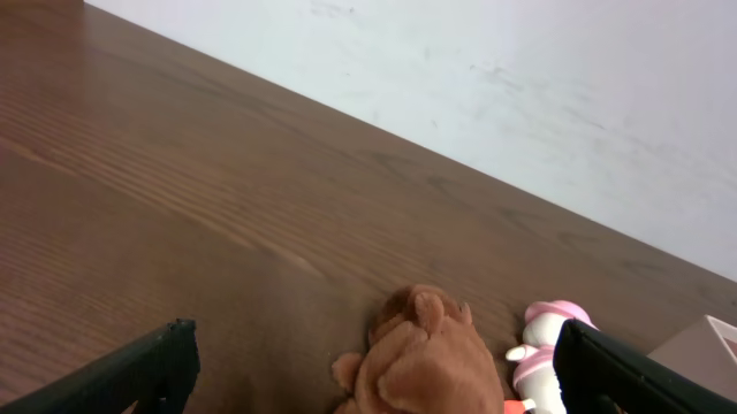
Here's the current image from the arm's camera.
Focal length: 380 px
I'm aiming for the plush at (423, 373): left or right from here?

Right, no doubt.

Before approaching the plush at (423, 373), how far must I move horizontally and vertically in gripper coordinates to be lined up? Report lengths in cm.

Go 2.6 centimeters right and 8.0 centimeters down.

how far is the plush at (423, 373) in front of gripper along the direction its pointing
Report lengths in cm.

It's 5.7 centimeters.

